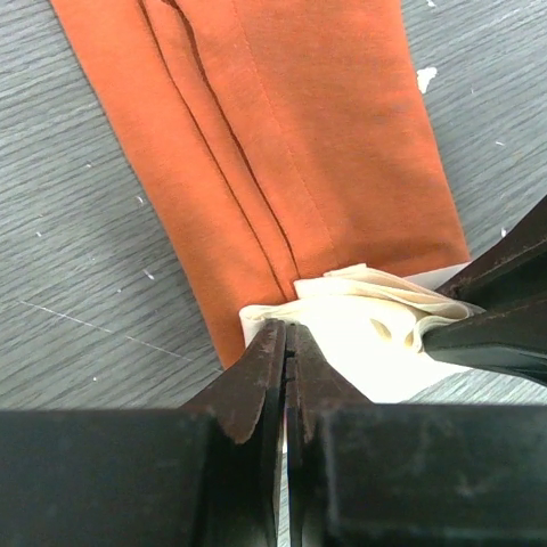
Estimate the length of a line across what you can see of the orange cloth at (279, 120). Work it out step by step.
Real size ≈ 9.2 cm
Edge pixels: (141, 182), (410, 63)
Size in pixels = sqrt((410 - 141)^2 + (182 - 63)^2) = 294 px
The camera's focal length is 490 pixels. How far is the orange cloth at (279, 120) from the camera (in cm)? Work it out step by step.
Distance from the camera = focal length * real size / size in pixels = 490 * 9.2 / 294 = 15.3 cm
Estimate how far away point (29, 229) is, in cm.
13.5
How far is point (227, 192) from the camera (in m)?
0.145
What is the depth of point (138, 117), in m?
0.140
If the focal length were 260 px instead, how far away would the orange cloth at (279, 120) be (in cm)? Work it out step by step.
Distance from the camera = focal length * real size / size in pixels = 260 * 9.2 / 294 = 8.1 cm
